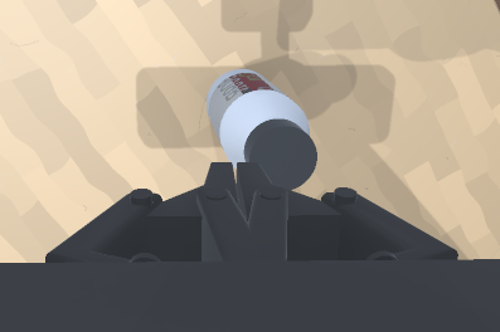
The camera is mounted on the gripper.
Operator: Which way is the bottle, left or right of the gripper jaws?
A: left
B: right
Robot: B
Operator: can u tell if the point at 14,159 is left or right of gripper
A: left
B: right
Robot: A
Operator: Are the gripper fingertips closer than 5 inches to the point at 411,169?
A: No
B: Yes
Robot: A
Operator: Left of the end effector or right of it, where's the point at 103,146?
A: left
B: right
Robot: A
